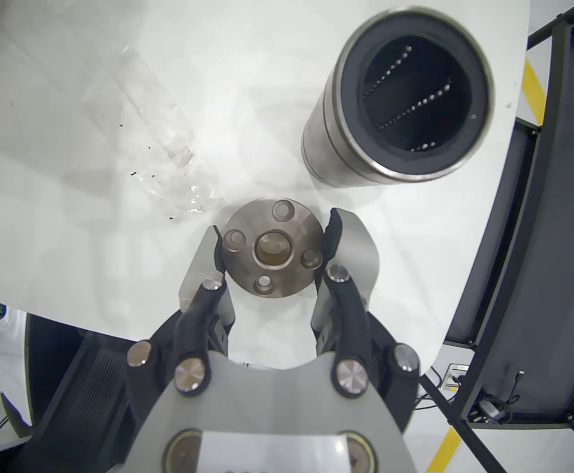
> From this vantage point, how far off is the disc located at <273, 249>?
11.1 centimetres
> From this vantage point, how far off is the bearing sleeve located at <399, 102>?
8.7 centimetres
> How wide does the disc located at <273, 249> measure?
5.1 centimetres
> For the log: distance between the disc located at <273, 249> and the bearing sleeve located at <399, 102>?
8.8 centimetres
